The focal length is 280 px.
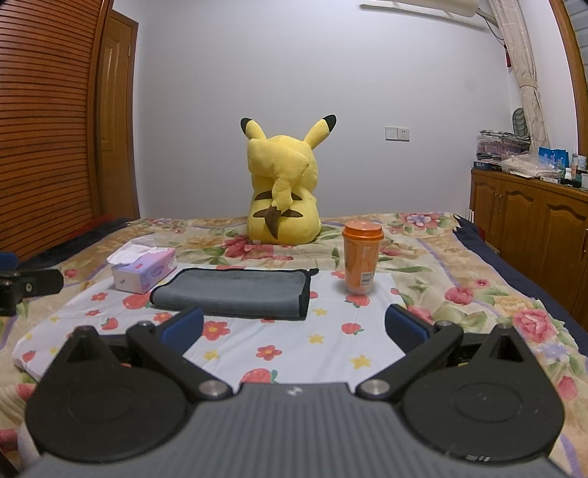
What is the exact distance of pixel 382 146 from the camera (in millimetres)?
1703

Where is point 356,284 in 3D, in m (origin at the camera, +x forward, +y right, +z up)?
(0.524, 0.122, -0.088)

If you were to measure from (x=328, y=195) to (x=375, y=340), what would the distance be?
5.029 ft

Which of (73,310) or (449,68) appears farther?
(449,68)

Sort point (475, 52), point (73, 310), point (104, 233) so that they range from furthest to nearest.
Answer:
1. point (475, 52)
2. point (104, 233)
3. point (73, 310)

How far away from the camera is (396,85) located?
156.1cm

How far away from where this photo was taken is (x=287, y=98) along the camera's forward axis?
1.677 m

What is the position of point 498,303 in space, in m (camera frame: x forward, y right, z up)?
(0.465, 0.444, -0.138)

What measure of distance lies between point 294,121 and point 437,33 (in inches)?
51.26

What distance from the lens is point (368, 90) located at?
160.0 cm

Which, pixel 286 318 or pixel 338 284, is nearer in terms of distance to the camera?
pixel 286 318

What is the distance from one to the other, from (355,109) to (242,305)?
1613 mm

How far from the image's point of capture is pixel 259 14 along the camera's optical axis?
1.483m

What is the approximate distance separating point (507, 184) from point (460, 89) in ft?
2.620

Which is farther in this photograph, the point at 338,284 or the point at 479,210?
the point at 479,210

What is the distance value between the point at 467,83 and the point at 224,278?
2.046 m

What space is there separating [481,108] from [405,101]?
0.608m

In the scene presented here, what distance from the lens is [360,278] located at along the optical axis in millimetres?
518

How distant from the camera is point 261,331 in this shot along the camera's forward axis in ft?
1.369

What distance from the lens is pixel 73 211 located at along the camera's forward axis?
81.4 centimetres

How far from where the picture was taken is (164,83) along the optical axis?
1.693m

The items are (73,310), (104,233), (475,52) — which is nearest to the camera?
(73,310)

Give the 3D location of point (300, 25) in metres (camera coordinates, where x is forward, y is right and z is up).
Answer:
(1.495, 0.041, 1.484)
